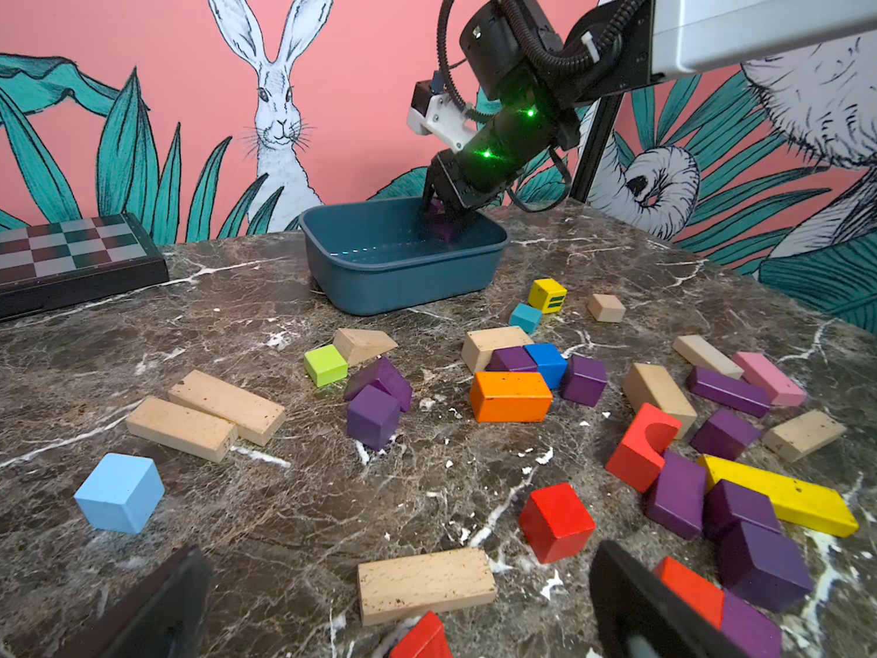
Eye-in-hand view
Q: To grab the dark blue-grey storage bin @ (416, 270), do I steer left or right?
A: right
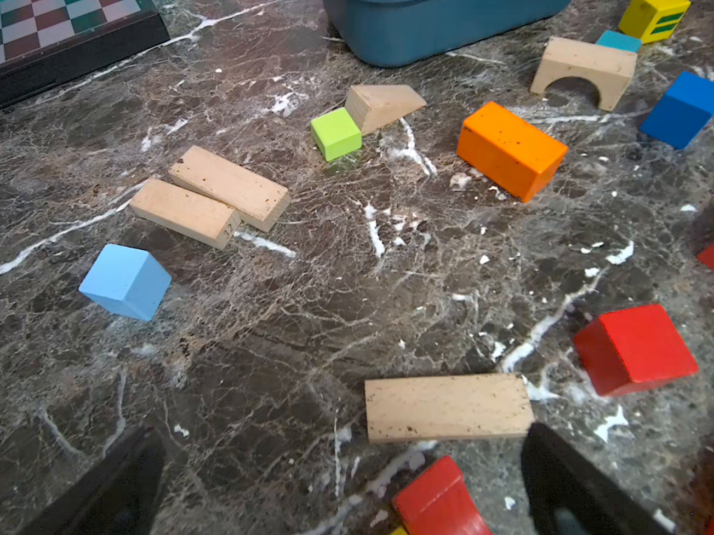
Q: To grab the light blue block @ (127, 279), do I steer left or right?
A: left
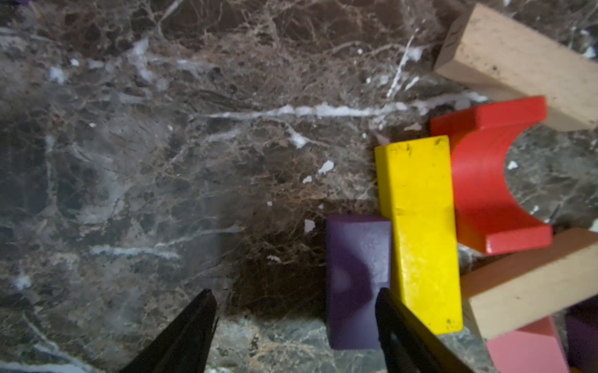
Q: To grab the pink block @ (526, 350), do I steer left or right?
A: right
